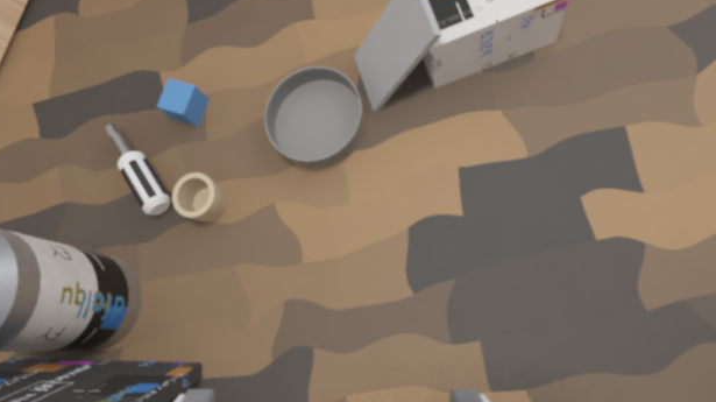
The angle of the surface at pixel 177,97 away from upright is 90 deg.
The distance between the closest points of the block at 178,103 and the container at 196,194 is 44 mm.
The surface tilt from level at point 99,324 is 90 deg.
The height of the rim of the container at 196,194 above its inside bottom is 20 mm.
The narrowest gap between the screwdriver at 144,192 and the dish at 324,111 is 82 mm.
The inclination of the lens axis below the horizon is 71 deg.
